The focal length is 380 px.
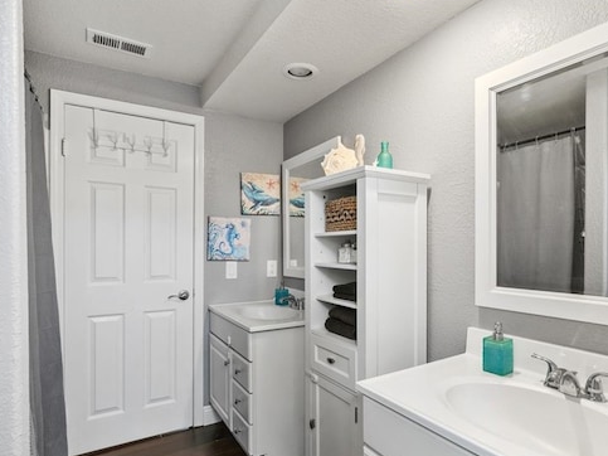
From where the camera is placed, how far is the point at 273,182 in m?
2.96

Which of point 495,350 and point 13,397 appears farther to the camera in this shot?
point 495,350

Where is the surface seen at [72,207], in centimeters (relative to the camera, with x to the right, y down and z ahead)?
(-138, -12, 234)

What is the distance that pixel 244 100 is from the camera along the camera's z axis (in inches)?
100

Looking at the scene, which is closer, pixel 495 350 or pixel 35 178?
pixel 495 350

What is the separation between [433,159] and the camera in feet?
5.46

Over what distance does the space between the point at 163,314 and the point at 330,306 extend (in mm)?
1225

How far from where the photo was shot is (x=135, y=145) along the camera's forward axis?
8.28 feet

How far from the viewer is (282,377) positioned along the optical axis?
2.09 metres

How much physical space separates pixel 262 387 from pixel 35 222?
1345mm

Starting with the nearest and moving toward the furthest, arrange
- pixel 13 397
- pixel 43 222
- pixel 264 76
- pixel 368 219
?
pixel 13 397 < pixel 368 219 < pixel 43 222 < pixel 264 76

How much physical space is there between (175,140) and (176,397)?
175 centimetres

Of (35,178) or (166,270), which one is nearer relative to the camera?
(35,178)

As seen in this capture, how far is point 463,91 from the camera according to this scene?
5.06ft

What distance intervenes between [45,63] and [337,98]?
172 cm

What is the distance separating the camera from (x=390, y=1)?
1517 millimetres

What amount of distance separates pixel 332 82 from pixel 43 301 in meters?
1.88

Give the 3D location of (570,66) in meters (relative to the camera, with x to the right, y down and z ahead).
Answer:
(0.87, -0.52, 1.20)

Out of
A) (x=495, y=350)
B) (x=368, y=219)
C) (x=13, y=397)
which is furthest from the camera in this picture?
(x=368, y=219)

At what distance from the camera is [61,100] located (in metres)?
2.33

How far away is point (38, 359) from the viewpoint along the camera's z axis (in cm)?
168

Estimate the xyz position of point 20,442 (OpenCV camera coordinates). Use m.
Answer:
(-0.47, 0.36, 0.64)

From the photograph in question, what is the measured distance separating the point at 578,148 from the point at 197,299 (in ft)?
7.60
